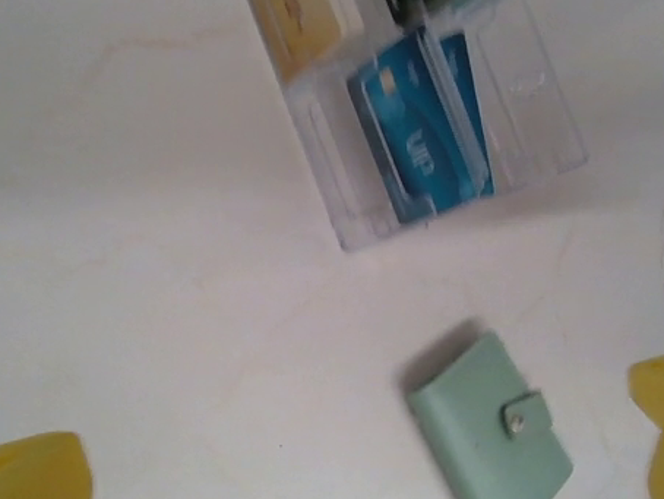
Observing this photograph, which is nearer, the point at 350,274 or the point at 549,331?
the point at 350,274

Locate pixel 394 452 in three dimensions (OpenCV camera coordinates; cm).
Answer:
(3.5, 11.4, 32.1)

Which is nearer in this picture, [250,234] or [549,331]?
[250,234]

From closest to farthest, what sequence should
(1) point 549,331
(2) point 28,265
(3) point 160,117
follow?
(2) point 28,265, (3) point 160,117, (1) point 549,331

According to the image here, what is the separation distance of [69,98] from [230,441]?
0.185 metres

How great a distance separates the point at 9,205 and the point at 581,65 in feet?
1.376

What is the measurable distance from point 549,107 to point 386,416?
0.863 feet

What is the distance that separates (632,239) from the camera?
0.442m

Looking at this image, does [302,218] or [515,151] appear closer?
[302,218]

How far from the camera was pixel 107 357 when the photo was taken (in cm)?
27.0

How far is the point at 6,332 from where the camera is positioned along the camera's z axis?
25.5 cm

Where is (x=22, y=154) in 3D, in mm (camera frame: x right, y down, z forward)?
(-144, -44, 272)

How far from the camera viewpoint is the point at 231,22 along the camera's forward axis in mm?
330

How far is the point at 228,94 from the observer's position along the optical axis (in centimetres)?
32.1

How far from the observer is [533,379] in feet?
1.223

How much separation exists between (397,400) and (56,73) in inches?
9.73

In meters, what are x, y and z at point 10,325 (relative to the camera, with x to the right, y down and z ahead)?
(-0.140, 0.033, 0.257)

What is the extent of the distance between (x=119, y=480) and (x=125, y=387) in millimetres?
41

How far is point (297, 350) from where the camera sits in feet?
1.013

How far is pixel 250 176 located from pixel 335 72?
0.261 feet

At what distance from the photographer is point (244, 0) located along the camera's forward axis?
1.104 feet

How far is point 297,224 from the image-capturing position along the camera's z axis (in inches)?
12.72

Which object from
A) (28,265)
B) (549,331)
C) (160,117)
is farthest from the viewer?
(549,331)
